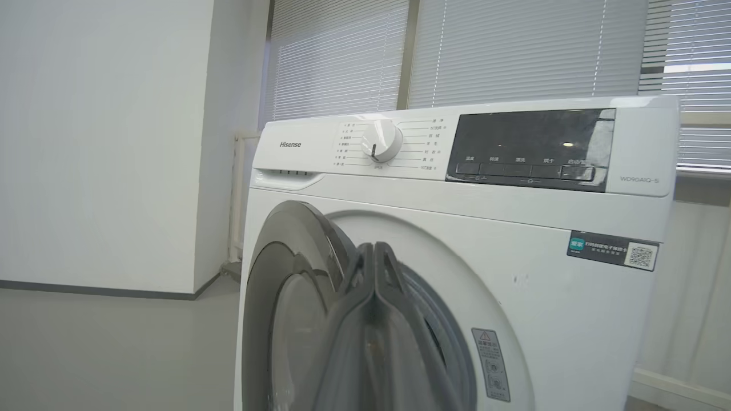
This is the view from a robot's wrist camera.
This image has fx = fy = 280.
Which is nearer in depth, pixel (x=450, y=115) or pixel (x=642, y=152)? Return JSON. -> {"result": "pixel (x=642, y=152)"}
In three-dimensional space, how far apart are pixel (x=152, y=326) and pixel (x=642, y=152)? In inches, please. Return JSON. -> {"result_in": 66.4}
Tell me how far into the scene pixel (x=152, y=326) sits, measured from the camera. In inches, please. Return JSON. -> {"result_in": 49.3}
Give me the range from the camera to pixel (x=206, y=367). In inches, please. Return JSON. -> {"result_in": 40.2}
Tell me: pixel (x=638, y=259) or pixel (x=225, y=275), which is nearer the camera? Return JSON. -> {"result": "pixel (x=638, y=259)"}
